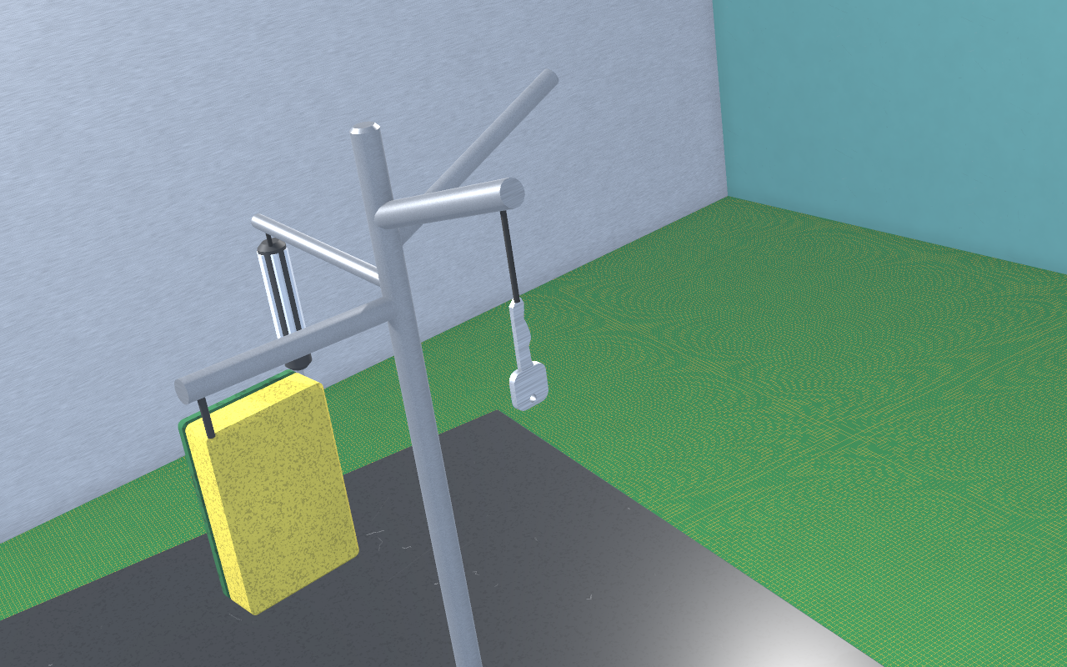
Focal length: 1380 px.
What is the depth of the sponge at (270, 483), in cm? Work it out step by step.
Actual span: about 10.3 cm
Edge pixels: (245, 389), (300, 589)
Span in pixels = sqrt((300 - 245)^2 + (589 - 389)^2) = 207 px
Distance = focal length * actual span / span in pixels = 1380 * 10.3 / 207 = 68.7 cm
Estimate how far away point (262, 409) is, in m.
0.638
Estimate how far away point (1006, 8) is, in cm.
320.0
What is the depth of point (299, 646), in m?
0.996
